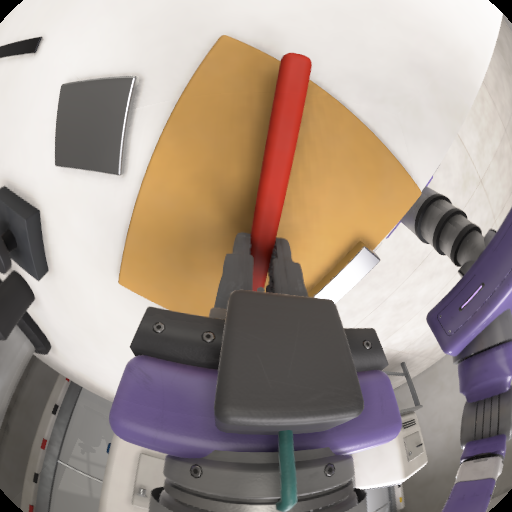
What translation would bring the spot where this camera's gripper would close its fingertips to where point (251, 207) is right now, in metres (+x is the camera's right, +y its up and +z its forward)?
(-0.007, 0.035, 0.007)

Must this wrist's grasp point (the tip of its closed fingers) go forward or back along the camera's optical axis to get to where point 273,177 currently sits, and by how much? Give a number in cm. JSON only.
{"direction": "back", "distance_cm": 4.2}

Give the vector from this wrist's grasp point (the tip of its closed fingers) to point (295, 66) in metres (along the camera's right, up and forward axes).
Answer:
(0.018, 0.098, -0.080)

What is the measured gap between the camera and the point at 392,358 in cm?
210.5

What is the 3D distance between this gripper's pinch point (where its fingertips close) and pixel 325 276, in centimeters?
8.4

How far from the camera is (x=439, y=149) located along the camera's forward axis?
0.128 metres

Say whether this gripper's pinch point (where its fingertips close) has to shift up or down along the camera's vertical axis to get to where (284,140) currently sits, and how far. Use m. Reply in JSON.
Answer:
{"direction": "up", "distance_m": 0.061}

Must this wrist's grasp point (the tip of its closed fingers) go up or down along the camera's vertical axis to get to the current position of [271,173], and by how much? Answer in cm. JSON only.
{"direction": "up", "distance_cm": 4.4}

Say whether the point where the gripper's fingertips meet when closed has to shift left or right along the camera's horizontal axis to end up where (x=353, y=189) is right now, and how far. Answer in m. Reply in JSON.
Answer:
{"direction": "right", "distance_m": 0.077}

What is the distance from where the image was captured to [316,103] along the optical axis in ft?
0.385

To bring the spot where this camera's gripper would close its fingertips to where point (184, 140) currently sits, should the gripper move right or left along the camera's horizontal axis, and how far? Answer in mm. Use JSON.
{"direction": "left", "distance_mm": 57}

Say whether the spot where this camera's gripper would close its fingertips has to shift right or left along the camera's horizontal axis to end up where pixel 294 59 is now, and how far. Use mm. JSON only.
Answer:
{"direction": "right", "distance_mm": 18}

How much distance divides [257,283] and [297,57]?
157 millimetres

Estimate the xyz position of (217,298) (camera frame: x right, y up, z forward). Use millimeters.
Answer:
(-18, -19, 93)

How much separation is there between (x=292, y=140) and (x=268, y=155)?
1.7 cm

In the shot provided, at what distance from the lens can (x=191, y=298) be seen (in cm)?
22.6

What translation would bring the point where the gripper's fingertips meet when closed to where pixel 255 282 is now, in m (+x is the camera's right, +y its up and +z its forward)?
(-0.003, -0.025, 0.004)

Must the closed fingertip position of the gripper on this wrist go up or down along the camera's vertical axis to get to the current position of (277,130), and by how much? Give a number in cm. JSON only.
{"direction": "up", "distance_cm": 6.6}

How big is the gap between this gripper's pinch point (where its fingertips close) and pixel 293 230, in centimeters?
3.9
